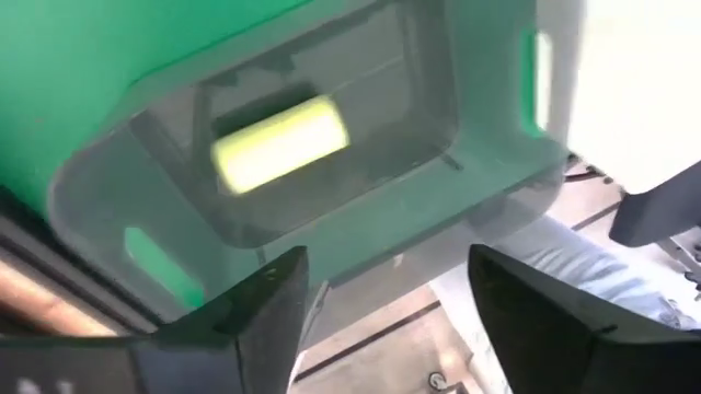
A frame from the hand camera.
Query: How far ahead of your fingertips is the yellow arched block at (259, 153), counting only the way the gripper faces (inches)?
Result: 2.8 in
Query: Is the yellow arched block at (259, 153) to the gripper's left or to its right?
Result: left
